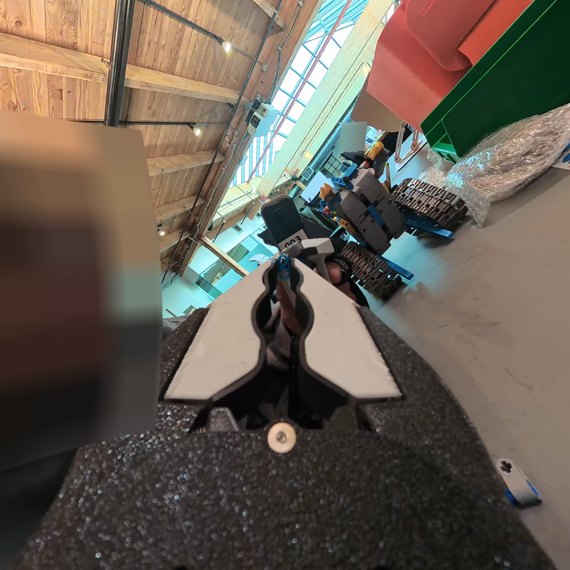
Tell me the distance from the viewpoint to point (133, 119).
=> I'd say 2.942 metres.
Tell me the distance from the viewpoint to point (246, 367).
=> I'd say 0.071 metres.
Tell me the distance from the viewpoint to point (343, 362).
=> I'd say 0.073 metres.
